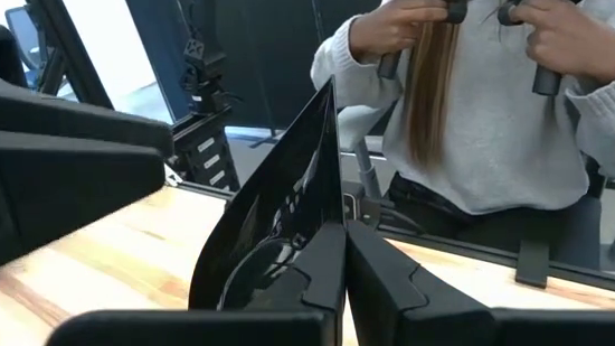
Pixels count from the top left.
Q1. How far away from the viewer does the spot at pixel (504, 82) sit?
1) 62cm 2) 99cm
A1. 1

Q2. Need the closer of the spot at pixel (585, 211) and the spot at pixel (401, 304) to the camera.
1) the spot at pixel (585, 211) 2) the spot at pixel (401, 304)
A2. 2

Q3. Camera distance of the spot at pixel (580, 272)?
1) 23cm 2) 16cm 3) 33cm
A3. 3

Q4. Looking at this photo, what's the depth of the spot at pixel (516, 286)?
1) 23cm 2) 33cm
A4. 2

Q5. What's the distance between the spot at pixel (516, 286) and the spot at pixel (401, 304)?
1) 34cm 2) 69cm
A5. 1

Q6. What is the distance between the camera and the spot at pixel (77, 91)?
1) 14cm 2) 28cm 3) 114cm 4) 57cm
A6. 4

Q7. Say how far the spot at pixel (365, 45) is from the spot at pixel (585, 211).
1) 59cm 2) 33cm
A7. 1

